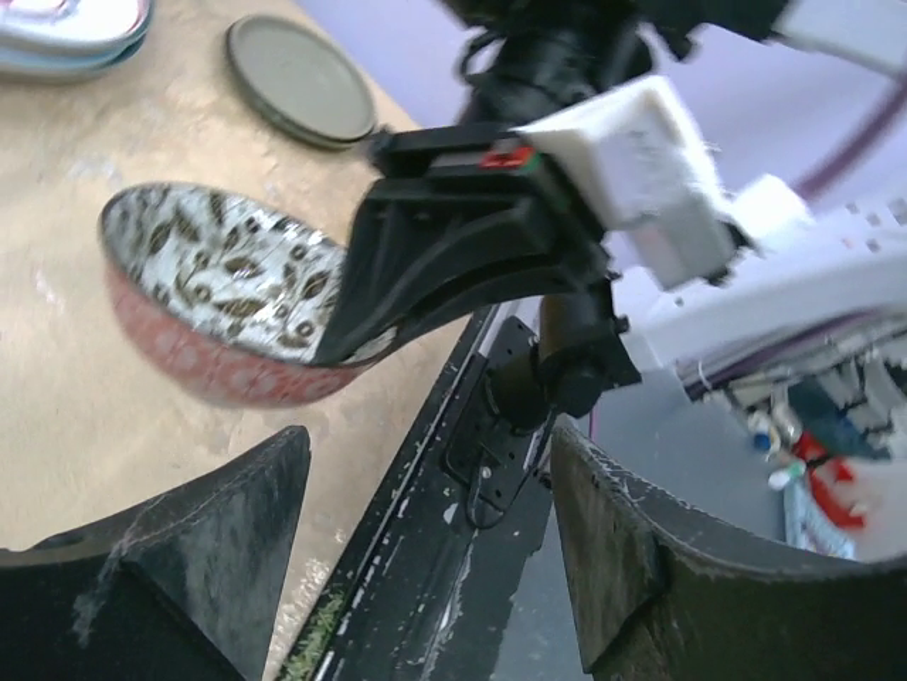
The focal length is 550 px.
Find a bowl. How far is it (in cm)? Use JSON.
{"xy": [221, 283], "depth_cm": 25.4}
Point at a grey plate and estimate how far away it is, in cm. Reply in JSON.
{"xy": [294, 77], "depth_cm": 51.1}
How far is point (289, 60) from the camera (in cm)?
51.7
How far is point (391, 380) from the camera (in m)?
0.44
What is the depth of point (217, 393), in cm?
19.2
